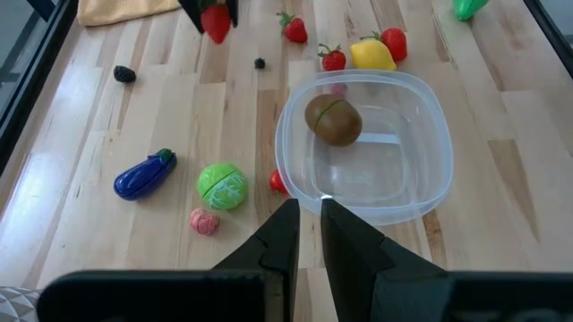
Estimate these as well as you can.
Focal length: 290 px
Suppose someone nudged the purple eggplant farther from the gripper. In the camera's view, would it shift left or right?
left

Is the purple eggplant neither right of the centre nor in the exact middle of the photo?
yes

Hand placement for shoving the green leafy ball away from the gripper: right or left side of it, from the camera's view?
right

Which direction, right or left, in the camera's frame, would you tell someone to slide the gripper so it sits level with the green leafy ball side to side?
left

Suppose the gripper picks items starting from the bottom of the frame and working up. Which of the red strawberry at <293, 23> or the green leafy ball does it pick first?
the green leafy ball

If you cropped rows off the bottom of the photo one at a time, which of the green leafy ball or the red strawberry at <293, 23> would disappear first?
the green leafy ball

